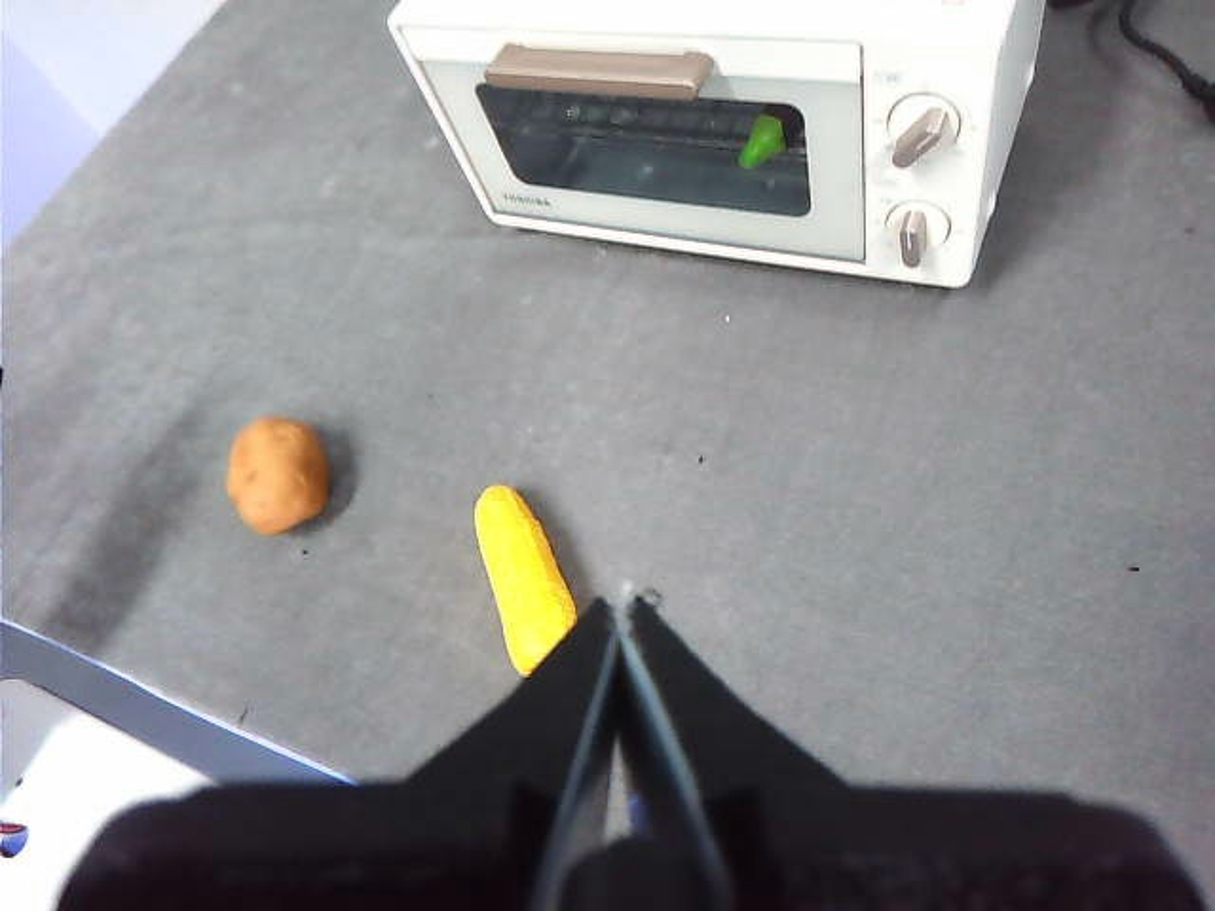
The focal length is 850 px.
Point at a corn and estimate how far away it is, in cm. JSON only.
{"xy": [523, 574], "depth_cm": 49.6}
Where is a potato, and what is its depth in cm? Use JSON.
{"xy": [280, 473], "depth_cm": 56.4}
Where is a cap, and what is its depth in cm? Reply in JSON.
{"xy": [760, 143], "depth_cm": 52.2}
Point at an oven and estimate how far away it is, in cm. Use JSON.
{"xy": [720, 122], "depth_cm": 53.9}
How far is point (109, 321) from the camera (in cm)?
76.4
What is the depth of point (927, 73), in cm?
41.9
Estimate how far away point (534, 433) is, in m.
0.59
